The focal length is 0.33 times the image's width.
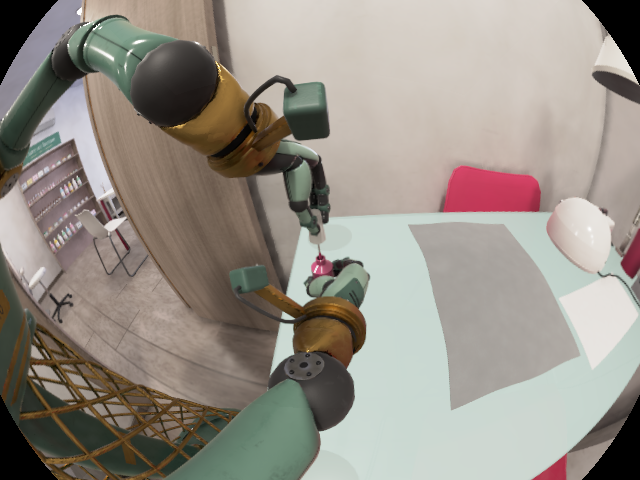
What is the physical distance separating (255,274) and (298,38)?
1.917 ft

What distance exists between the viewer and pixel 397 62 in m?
0.381

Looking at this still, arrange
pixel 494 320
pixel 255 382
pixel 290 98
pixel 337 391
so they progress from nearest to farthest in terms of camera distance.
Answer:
pixel 290 98, pixel 337 391, pixel 494 320, pixel 255 382

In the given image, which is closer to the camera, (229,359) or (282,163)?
(282,163)

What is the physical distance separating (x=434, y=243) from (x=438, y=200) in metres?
0.322

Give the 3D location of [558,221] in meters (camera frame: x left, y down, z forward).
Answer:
(-0.551, -0.043, 0.270)

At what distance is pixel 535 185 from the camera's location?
1.403 ft

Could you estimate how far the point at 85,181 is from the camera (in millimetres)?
2056

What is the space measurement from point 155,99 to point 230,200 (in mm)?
519

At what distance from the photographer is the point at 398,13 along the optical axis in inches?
11.35

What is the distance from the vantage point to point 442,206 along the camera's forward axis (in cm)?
60.7

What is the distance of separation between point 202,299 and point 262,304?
368 mm

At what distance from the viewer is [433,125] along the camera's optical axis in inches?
18.31

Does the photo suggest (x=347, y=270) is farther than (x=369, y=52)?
No

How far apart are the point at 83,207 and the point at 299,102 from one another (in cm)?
478.2

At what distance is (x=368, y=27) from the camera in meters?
0.332

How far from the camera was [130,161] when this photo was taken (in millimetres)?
508

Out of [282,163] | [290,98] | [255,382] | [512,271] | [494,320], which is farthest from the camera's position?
[255,382]

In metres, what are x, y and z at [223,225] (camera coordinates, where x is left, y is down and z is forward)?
(0.300, -0.045, 0.620)

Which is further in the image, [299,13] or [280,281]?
[280,281]

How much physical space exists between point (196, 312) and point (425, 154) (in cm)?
135.2

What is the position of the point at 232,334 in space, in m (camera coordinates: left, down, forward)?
(0.472, 0.510, 1.013)

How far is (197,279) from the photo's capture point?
0.843m
